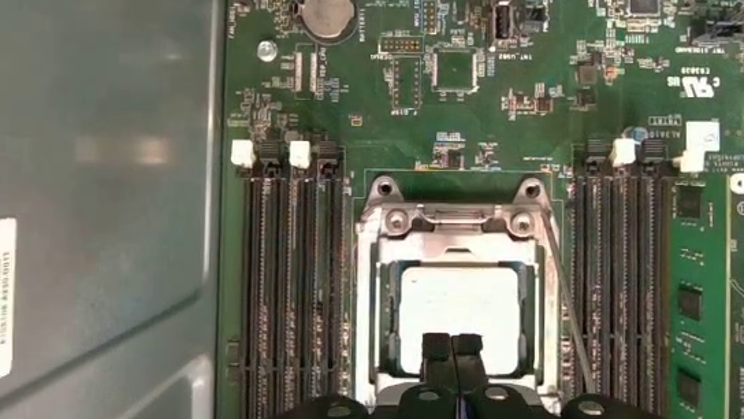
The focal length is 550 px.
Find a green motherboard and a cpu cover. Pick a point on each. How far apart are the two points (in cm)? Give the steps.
Green motherboard: at (438, 100), depth ≈ 20.9 cm
Cpu cover: at (453, 219), depth ≈ 20.0 cm
Difference in the image plane ≈ 4.5 cm
Depth difference = 20.9 - 20.0 = 0.9 cm
Straight-line distance = √(difference in the image plane² + depth difference²) = √(4.5² + 0.9²) = 4.6 cm
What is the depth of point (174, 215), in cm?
17.4
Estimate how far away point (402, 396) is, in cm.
11.2
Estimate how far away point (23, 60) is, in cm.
10.7
